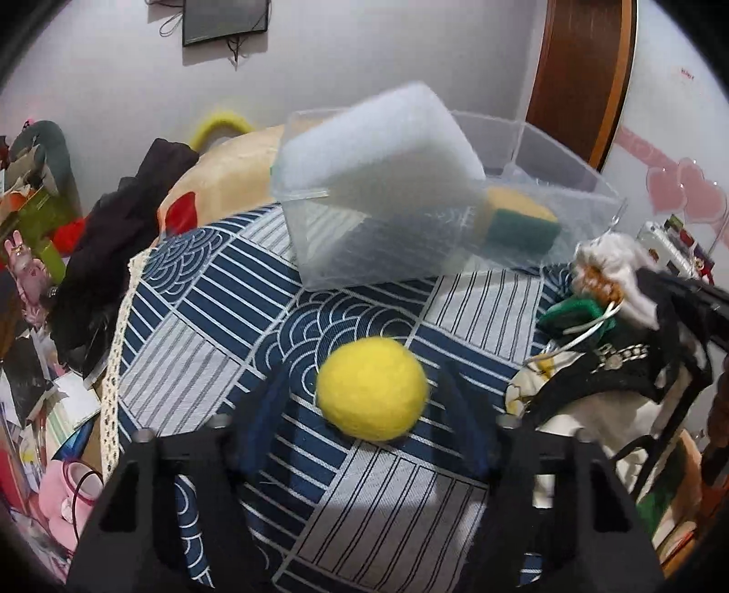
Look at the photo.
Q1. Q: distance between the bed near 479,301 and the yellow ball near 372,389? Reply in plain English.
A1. Measured in 3D, the distance from the bed near 479,301 to the yellow ball near 372,389 is 10.3 cm.

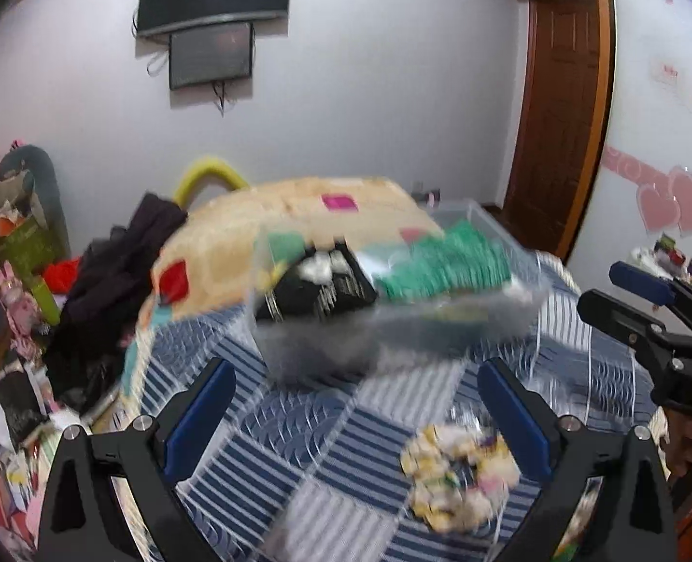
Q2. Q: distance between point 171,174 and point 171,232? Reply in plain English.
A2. Measured in 3D, the distance from point 171,174 to point 171,232 is 83.0 cm.

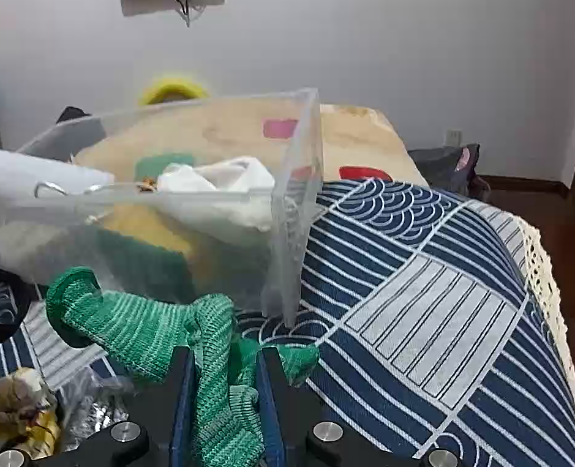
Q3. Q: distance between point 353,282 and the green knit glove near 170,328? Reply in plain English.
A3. Measured in 3D, the distance from point 353,282 to the green knit glove near 170,328 is 11.7 cm.

